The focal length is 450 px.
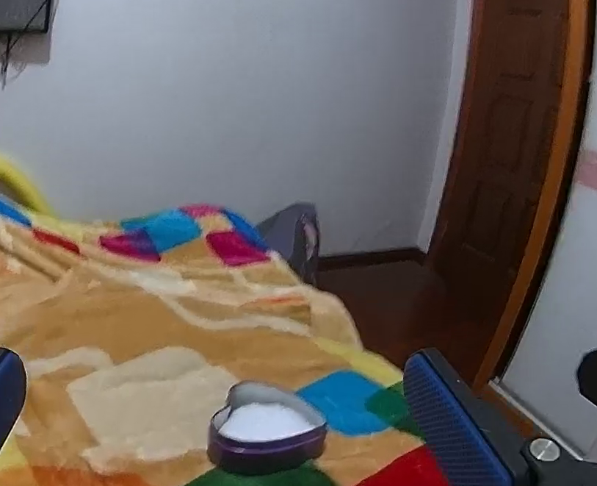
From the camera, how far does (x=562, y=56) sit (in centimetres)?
157.4

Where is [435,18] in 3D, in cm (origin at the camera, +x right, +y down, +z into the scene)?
(71.6, -106.8, 195.4)

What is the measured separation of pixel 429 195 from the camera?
2.352 m

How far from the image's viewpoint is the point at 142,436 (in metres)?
0.356

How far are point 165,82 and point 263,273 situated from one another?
36.32 inches

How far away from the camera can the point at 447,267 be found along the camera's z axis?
2.277 metres

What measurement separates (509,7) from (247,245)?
1.771 meters

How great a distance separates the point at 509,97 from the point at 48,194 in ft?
6.491

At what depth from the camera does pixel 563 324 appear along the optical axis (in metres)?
1.131

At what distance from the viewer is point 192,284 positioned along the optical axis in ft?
2.622

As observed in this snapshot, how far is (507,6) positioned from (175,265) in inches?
75.74

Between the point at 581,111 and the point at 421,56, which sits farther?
the point at 421,56

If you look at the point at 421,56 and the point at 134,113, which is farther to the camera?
the point at 421,56

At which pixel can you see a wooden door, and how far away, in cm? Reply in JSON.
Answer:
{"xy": [507, 104], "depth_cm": 187.3}

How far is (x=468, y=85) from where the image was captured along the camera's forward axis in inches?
81.02

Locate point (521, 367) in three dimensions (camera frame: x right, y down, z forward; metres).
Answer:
(0.716, 0.388, 1.262)

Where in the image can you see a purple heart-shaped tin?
(265,429)

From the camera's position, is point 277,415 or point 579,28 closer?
point 277,415

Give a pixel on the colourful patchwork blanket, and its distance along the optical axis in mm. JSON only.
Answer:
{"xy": [102, 324], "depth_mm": 462}

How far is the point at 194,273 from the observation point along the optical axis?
83.2 cm
